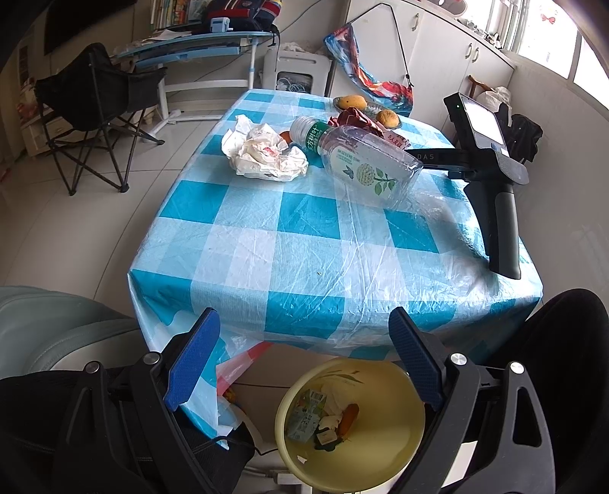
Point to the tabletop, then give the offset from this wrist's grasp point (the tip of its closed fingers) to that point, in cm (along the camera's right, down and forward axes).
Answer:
(304, 243), offset (0.2, -3.8, 6.1)

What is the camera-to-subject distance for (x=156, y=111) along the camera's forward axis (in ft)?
3.76

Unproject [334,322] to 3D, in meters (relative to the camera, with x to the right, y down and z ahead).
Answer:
(0.023, 0.054, 0.164)

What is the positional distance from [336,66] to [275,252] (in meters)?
1.28

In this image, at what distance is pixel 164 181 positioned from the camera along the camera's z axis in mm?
858

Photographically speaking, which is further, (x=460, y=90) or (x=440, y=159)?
(x=460, y=90)

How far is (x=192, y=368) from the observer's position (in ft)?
0.25

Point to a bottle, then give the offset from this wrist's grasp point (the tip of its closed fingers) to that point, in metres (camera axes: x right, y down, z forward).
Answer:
[353, 160], offset (0.053, -0.125, 0.097)

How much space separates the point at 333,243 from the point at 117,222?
89.0cm

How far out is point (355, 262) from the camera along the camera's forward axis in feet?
0.61

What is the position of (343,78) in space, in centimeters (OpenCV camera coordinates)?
(22.3, -93.0, 103.5)

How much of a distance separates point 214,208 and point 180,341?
14.6 cm

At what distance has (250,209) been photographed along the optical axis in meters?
0.21

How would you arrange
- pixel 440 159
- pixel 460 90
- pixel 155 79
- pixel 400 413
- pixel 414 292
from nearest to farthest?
pixel 414 292, pixel 440 159, pixel 400 413, pixel 155 79, pixel 460 90

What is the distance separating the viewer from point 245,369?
33.5 centimetres

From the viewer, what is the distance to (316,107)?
410 mm

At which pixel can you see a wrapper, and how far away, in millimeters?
[357, 118], 240 millimeters

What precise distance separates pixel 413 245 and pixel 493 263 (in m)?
0.10

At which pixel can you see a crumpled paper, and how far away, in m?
(263, 151), 0.215 m

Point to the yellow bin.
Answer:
(400, 448)

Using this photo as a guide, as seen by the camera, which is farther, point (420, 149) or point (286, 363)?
point (286, 363)

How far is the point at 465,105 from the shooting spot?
17.9 cm
